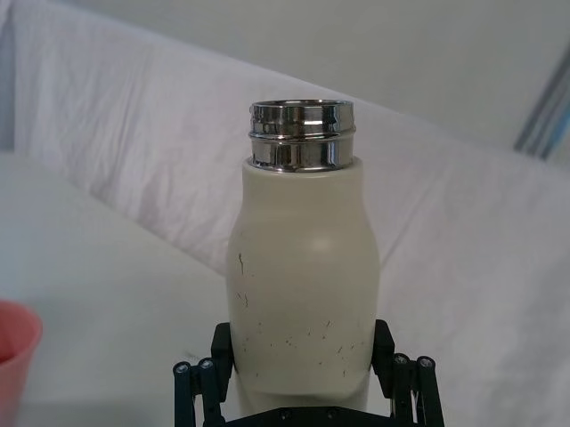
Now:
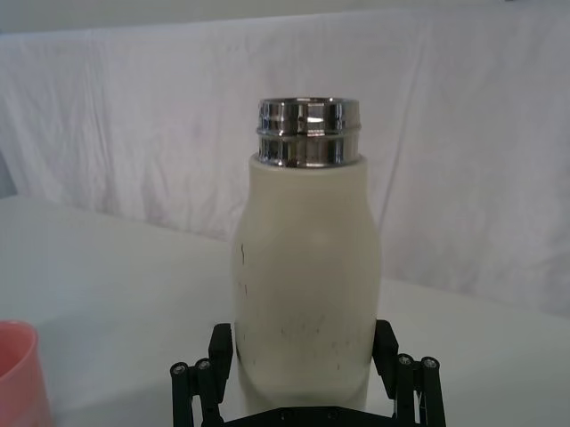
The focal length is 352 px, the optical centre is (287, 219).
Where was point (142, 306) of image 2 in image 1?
[121, 313]
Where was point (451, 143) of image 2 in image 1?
[443, 253]
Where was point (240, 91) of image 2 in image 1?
hidden
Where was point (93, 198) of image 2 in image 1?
[92, 181]
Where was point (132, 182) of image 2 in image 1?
[137, 180]
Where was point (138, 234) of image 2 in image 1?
[129, 234]
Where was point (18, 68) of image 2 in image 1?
[68, 38]
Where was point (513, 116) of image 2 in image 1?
[500, 249]
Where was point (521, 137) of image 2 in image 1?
[501, 269]
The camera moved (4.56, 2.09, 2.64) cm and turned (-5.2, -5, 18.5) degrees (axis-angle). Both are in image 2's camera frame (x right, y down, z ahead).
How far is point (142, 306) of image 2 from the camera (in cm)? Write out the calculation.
In image 1: (121, 313)
Lens distortion: small
Corrected for the turn = (121, 313) rotated by (5.2, 5, -18.5) degrees = (191, 318)
Shift in x = 191 − 142 = 49 px
Pixels from centre = 191 − 287 = -96 px
Depth = (focal length × move right − pixels from centre × move ahead) / shift = (352 × 4.56 − (-96) × 2.64) / 49 = (1605.12 − (-253.44)) / 49 = 1858.56 / 49 = 37.9 cm
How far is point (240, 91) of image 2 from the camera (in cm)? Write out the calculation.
In image 1: hidden, so can't triangulate
Depth by eye ≈ 50.2 cm
